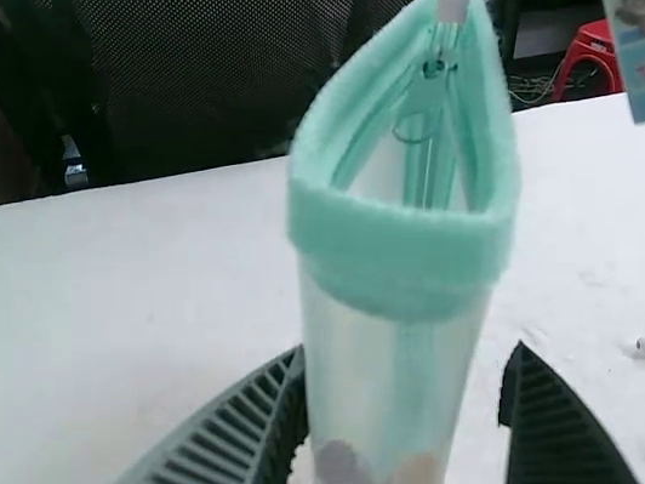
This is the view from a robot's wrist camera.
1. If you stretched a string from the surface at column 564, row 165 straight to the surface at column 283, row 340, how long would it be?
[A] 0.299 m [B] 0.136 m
[A] 0.299 m
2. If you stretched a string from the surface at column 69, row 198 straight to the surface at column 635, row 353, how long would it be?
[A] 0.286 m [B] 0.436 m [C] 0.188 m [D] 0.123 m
[B] 0.436 m
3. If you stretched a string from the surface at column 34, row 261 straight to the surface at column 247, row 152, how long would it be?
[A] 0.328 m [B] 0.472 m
[A] 0.328 m
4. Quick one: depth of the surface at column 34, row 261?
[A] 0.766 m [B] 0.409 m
[B] 0.409 m
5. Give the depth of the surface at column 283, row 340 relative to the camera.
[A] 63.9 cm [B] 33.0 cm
[B] 33.0 cm
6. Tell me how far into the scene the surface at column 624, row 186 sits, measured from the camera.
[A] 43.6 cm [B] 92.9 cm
[A] 43.6 cm
